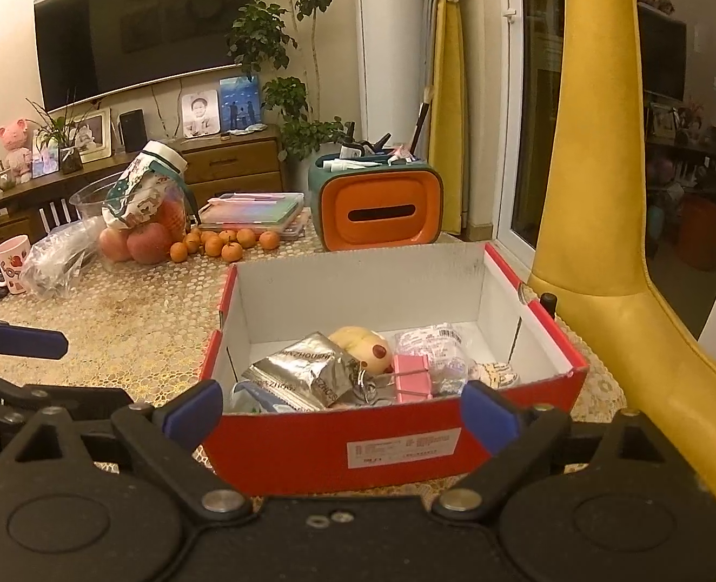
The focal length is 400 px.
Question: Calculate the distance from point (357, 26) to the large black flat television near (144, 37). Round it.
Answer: 104 centimetres

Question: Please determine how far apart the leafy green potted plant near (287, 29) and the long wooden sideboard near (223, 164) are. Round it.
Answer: 72 centimetres

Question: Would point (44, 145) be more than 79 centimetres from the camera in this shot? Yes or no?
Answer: Yes

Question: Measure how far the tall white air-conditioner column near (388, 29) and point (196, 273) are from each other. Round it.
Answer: 139 centimetres

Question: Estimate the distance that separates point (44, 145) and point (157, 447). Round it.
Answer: 240 centimetres

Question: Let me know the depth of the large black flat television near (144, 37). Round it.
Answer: 147 centimetres

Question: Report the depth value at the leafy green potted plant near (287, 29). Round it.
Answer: 156 centimetres

